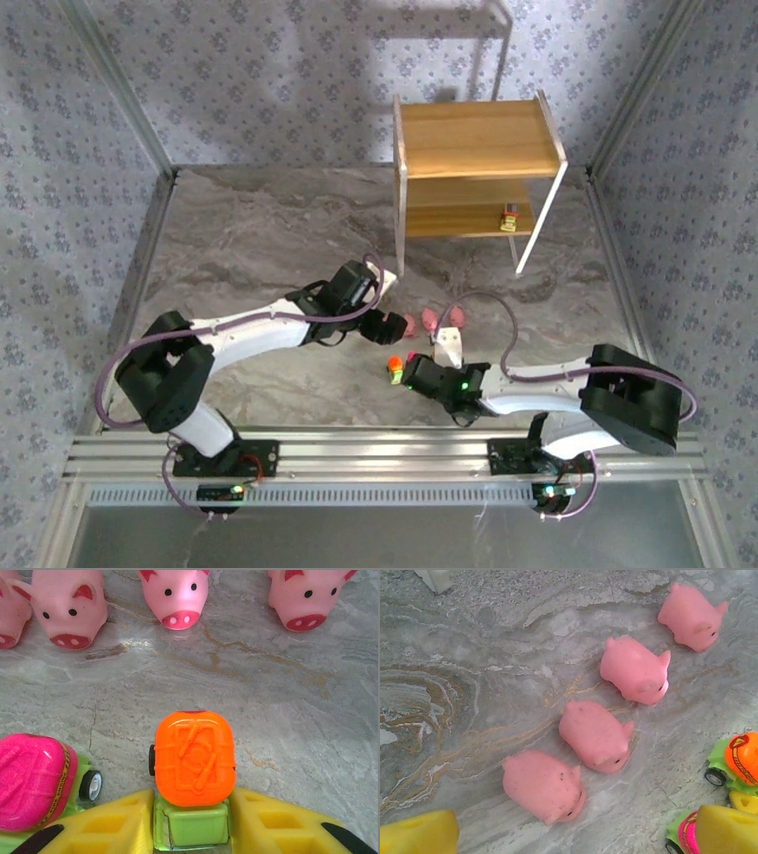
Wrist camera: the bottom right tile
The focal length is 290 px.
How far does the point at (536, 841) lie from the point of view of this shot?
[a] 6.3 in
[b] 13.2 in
a
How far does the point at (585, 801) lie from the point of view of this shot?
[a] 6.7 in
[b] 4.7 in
a
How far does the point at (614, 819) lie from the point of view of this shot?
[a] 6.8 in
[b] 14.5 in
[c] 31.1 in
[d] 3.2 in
a
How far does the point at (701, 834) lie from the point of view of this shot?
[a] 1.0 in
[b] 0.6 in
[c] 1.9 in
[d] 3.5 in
d
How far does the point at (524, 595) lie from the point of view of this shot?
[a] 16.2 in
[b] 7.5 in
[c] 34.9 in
b
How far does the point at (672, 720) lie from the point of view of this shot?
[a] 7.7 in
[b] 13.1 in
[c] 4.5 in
a
